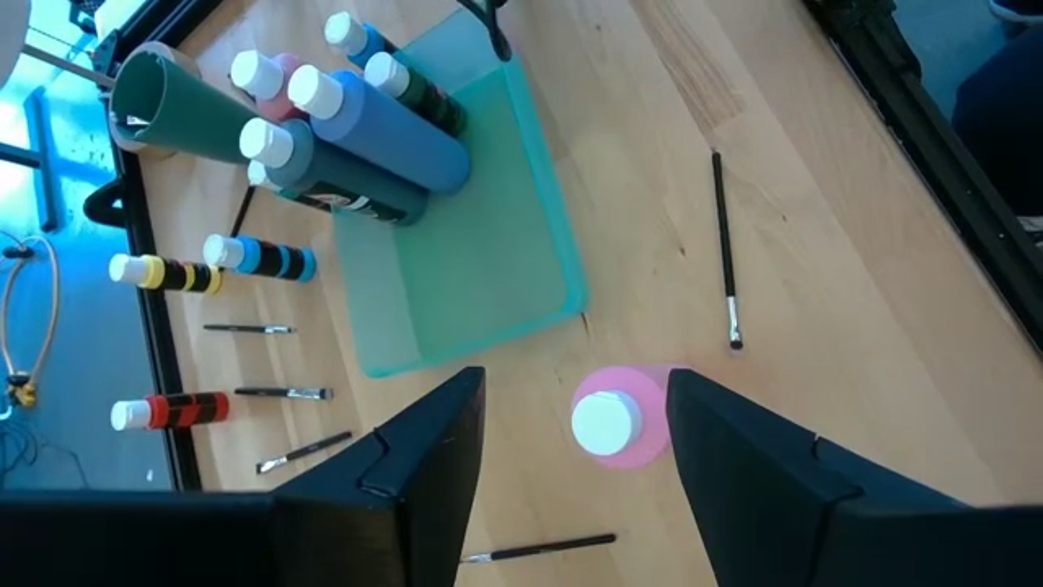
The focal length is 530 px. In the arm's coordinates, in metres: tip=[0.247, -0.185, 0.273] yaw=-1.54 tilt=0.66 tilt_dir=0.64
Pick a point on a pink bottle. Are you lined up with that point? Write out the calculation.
Pink bottle: at (616, 419)
Going straight down, the gripper lands at: (710, 391)
Offset right in the image ≈ -0.023 m
Offset up in the image ≈ -0.011 m
Image right, in the arm's axes = (cos(yaw), sin(yaw)) = (cos(-1.54), sin(-1.54)) = (0.031, -1.000)
Image up, in the arm's axes = (-sin(yaw), cos(yaw)) = (1.000, 0.031)
Move = offset right × image right + offset up × image up = -0.023 × (0.031, -1.000) + (-0.011) × (1.000, 0.031) = (-0.012, 0.023) m
New position = tip + move = (0.247, -0.185) + (-0.012, 0.023) = (0.235, -0.162) m
Distance to move = √((-0.012)² + 0.023²) = 0.026 m
Lined up (within 0.02 m)? 0.026 ≥ 0.02, so no
